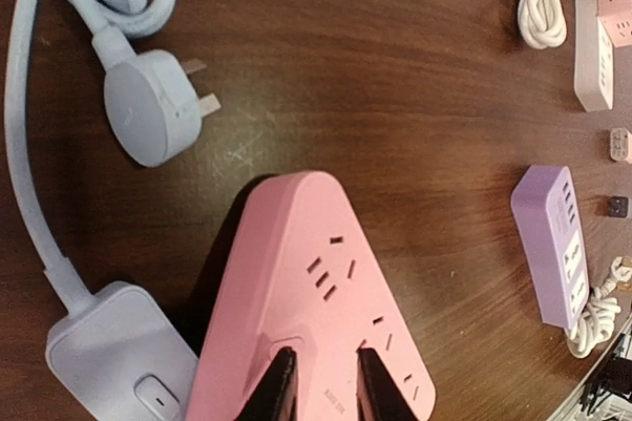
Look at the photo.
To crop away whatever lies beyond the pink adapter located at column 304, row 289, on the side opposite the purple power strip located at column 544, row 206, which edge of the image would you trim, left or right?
left

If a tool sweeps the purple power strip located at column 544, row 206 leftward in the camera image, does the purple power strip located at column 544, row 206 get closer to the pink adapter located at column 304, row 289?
yes

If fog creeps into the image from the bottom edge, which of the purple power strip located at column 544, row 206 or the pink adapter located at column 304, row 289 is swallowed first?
the pink adapter

